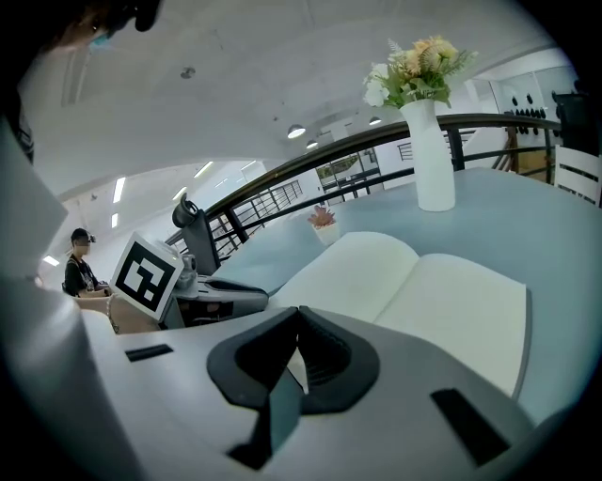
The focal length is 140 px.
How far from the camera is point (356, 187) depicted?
674 millimetres

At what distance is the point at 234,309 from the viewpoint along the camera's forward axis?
0.512ft

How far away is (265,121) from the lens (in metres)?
3.187

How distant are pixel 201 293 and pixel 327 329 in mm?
146

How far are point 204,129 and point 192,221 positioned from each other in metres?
2.706

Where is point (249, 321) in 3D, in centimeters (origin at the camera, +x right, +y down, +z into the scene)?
(-3.1, 5.0, 7.4)

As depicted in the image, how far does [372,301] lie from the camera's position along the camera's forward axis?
5.98 inches

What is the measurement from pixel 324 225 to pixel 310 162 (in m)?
0.479

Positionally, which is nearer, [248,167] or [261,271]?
[261,271]

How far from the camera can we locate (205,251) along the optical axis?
73.8 cm

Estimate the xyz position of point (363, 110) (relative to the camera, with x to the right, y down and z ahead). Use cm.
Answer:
(209.5, -428.7, 364.6)

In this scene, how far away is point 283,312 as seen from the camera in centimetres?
9.3

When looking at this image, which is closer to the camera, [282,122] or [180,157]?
[180,157]

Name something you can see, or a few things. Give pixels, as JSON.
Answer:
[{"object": "distant person", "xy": [81, 263]}, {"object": "pale blue counter", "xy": [564, 217]}]

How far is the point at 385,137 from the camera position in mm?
510

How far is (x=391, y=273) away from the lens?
0.549ft

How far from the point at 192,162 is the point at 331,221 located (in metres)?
3.302

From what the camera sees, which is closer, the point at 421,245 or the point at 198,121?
the point at 421,245
